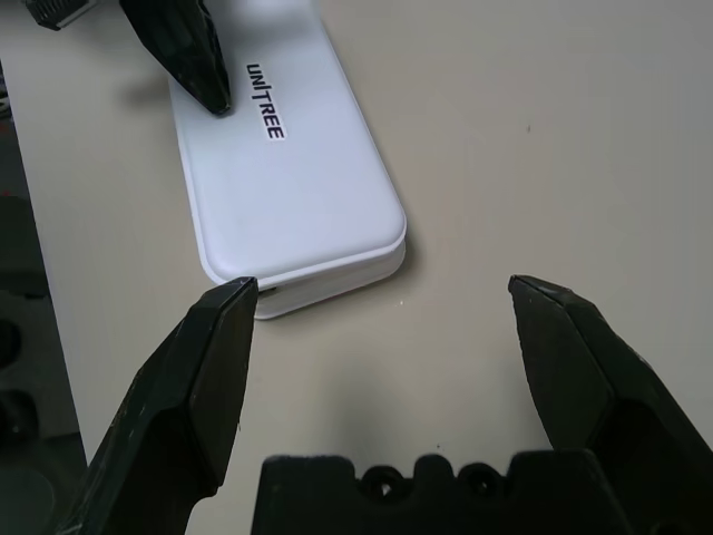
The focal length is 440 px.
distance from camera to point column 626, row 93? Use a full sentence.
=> The camera sees point column 626, row 93 at a depth of 9.4 in.
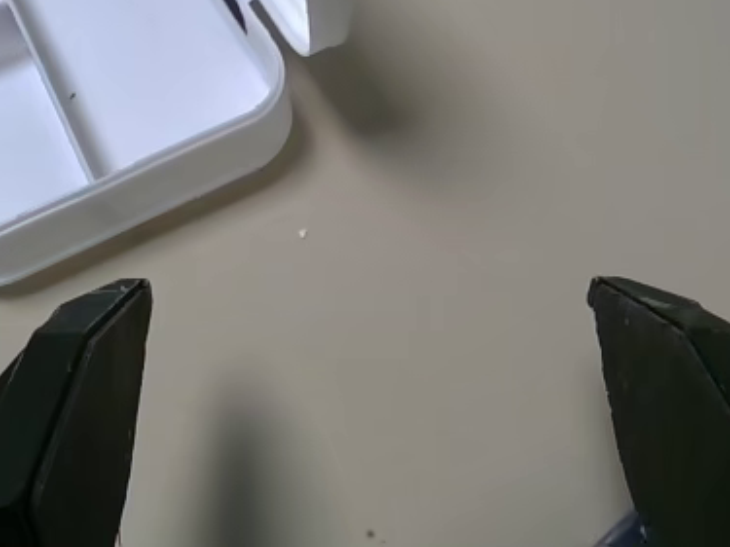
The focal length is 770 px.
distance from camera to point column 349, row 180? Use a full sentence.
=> The camera sees point column 349, row 180 at a depth of 6.8 in.
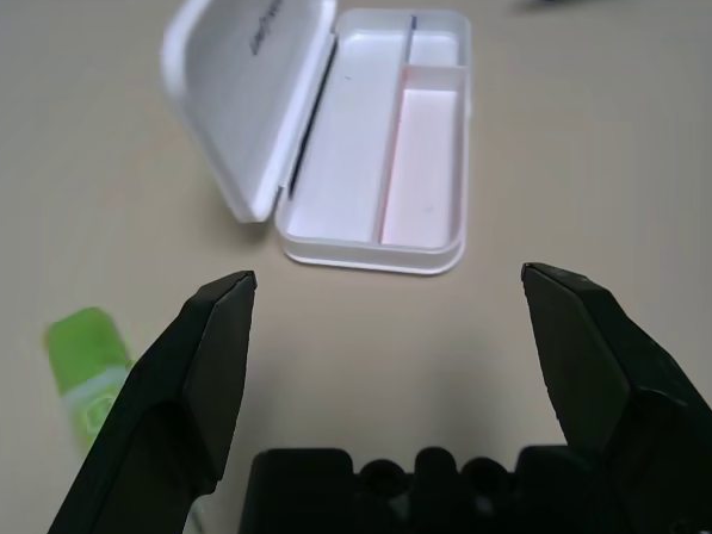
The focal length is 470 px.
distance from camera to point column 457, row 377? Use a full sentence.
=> The camera sees point column 457, row 377 at a depth of 7.3 in.
